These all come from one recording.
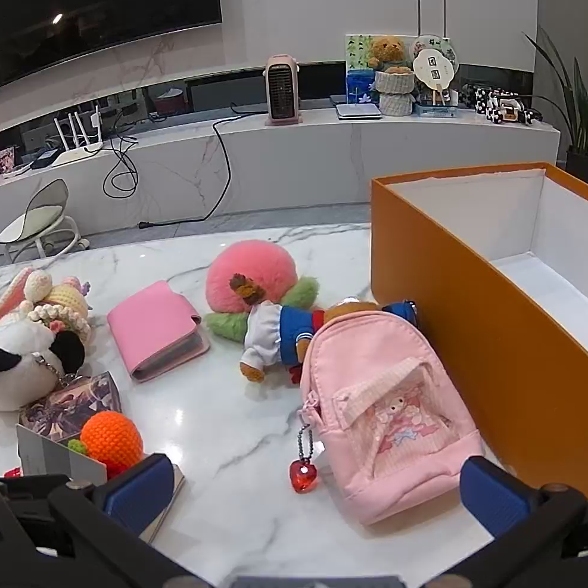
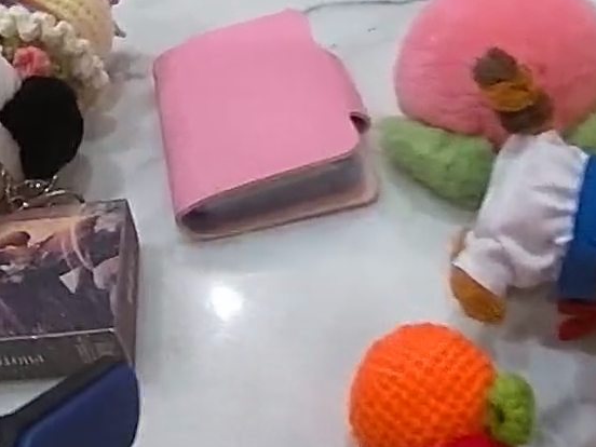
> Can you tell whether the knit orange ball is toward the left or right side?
Right
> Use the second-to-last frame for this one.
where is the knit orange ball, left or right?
Left
